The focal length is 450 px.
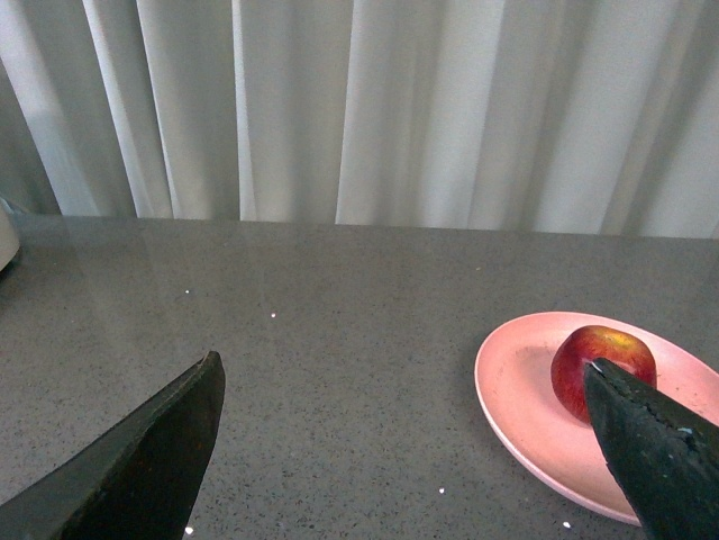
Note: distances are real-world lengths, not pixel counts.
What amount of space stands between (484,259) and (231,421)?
1.326 feet

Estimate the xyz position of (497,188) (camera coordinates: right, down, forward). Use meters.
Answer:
(0.208, -0.132, 0.673)

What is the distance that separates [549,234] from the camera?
69.8 centimetres

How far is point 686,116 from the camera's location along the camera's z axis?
24.23 inches

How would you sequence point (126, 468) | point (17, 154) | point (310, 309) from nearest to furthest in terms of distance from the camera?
point (126, 468)
point (310, 309)
point (17, 154)

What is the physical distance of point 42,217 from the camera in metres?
0.74

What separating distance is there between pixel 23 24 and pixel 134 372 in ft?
1.59

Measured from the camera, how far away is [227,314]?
515 mm

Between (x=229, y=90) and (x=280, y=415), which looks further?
(x=229, y=90)

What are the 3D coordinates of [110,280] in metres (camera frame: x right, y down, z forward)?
(-0.321, 0.005, 0.577)

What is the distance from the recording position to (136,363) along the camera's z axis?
0.45 meters

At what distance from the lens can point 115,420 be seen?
385 millimetres

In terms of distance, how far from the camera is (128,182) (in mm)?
725

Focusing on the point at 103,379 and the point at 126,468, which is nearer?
the point at 126,468

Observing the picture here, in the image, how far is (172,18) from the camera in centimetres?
56.0

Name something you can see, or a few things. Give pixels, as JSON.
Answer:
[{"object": "apple", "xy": [595, 354]}]

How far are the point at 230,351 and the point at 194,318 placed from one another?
7.8cm

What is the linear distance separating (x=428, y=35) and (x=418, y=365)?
424 mm
